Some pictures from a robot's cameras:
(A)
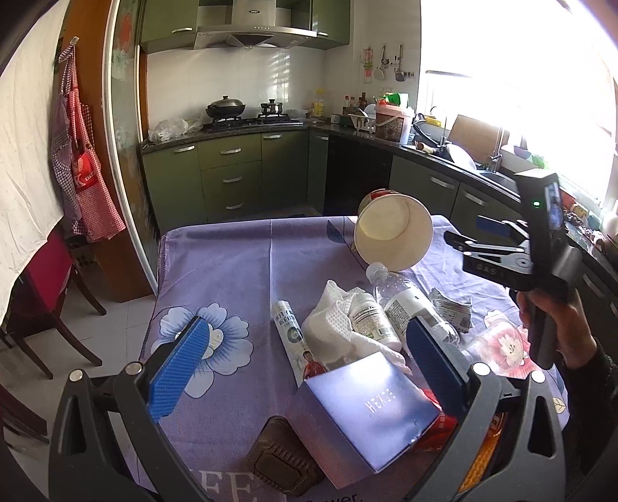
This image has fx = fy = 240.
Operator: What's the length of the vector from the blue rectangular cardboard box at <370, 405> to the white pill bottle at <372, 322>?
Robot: 13 centimeters
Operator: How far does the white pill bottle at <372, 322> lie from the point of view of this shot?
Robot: 25 centimeters
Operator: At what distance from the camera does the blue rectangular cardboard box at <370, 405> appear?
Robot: 12 centimeters
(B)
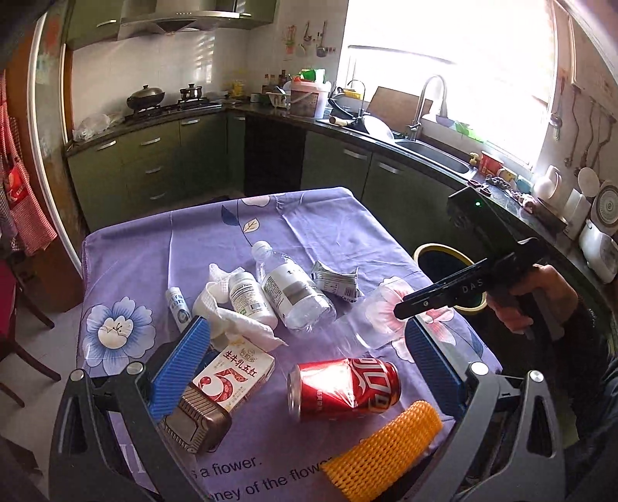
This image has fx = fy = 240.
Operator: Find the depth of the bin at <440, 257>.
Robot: 59 centimeters
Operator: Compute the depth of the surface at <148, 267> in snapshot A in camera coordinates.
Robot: 112 centimeters
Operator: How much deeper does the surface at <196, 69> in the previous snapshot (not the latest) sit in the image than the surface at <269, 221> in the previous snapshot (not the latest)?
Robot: 94 centimeters
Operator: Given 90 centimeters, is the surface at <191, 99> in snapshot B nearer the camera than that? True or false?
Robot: False
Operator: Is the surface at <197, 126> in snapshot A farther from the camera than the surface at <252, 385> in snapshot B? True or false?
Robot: True
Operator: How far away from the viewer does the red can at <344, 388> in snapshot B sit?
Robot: 20 centimeters
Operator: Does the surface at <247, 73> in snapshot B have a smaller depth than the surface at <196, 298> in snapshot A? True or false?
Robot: False
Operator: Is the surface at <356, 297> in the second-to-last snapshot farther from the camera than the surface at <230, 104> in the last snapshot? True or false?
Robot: False
